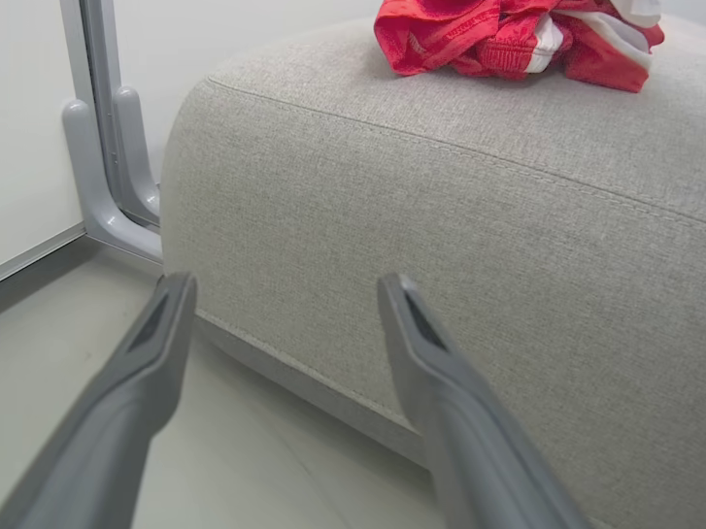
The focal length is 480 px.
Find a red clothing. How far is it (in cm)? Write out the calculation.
Location: (506, 16)
Endpoints: (382, 5), (658, 5)
Size in pixels = 658 - 382 = 276 px
Actual size: about 16.9 cm
Depth = focal length * actual size / size in pixels = 480 * 16.9 / 276 = 29.4 cm
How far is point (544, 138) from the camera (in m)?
0.283
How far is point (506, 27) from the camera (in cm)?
31.0
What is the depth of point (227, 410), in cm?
51.7
